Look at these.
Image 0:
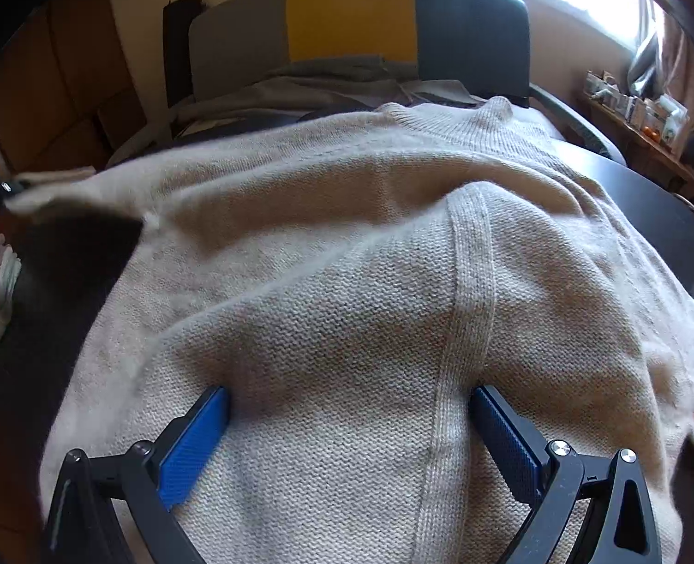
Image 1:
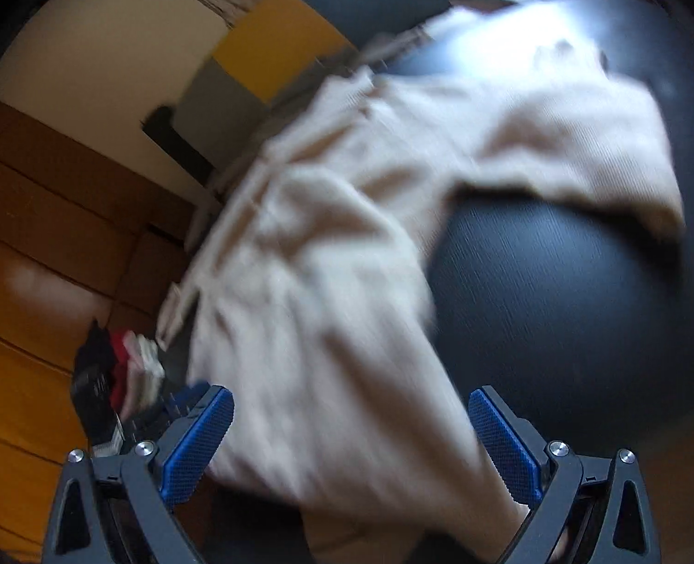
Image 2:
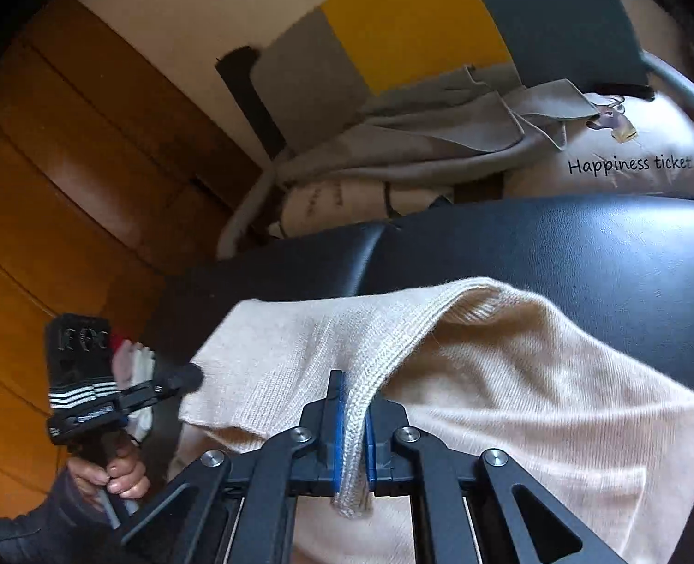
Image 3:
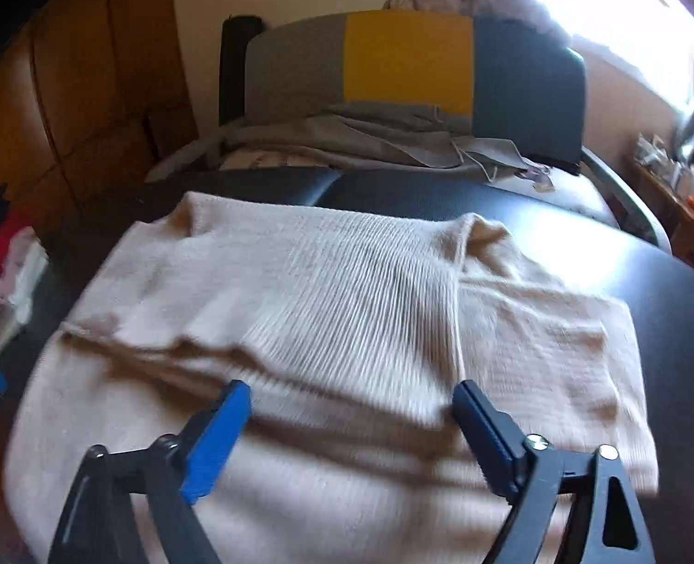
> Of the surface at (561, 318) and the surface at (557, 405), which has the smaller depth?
the surface at (557, 405)
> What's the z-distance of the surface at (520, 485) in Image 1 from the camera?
0.056 m
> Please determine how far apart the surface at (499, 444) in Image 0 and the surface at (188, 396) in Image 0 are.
0.123 m
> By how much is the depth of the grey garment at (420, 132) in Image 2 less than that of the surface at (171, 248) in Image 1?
0.699 m
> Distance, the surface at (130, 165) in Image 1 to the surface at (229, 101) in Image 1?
0.767 m
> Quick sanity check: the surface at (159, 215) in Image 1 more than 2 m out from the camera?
no
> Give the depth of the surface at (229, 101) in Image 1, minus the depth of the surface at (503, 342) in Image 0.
0.715 m
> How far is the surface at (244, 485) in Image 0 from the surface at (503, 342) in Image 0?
0.119 m
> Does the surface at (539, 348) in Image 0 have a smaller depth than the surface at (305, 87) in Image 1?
yes
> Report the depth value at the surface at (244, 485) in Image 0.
0.081 m
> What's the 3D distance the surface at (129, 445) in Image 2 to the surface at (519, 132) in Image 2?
0.682 m
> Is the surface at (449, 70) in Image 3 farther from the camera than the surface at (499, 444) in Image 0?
yes
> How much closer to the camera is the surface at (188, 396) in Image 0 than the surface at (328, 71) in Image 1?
0.558 m
